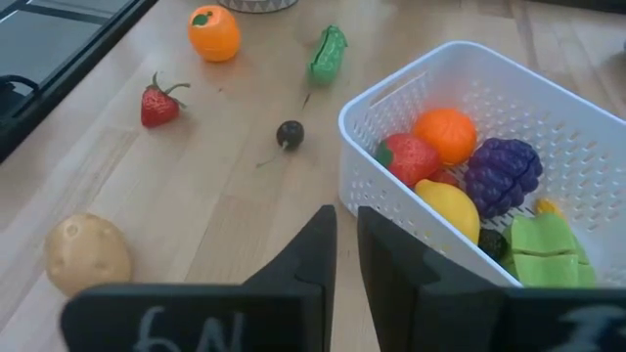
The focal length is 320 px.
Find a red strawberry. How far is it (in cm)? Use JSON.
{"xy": [159, 106], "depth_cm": 27.5}
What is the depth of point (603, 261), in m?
0.23
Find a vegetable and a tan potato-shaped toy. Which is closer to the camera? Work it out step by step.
Vegetable: at (323, 67), depth ≈ 31.3 cm
Tan potato-shaped toy: at (88, 257), depth ≈ 18.7 cm
Depths: 18.7 < 31.3
Closer: tan potato-shaped toy
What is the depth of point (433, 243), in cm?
17.2
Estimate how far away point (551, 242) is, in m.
0.20
